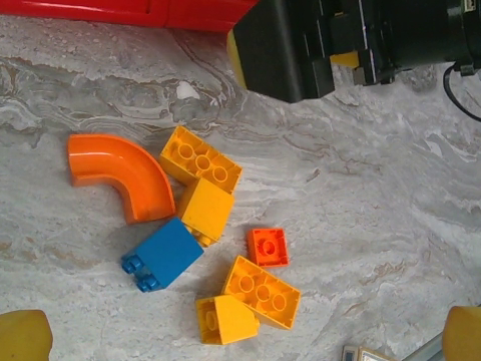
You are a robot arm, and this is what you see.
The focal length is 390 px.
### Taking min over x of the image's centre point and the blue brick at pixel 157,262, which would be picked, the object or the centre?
the object

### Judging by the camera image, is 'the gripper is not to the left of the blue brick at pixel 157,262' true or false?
true

